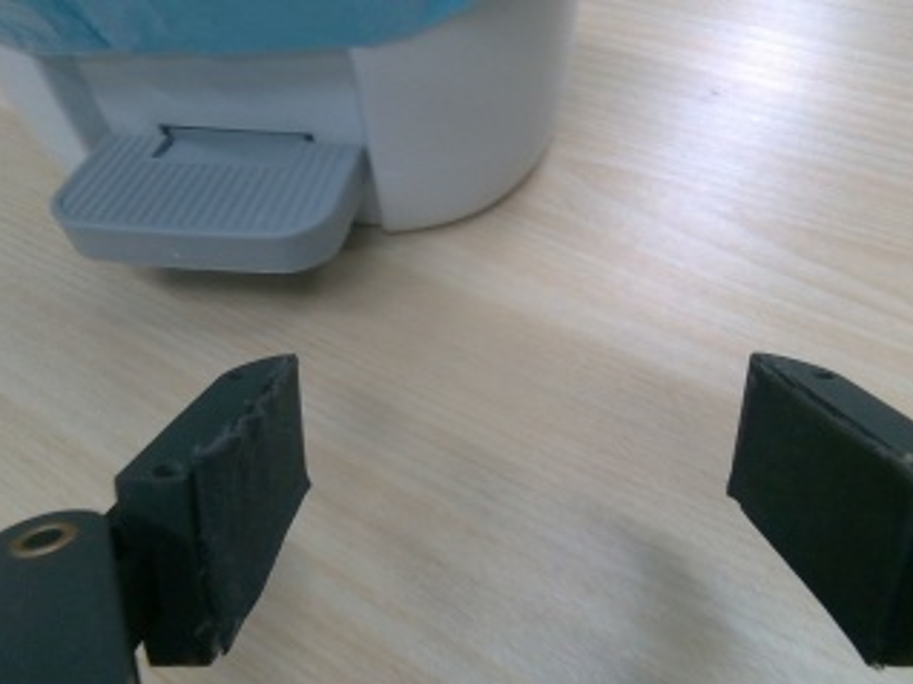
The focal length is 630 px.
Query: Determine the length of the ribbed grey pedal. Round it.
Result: 0.07 m
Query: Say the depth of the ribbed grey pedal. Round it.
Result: 0.14 m
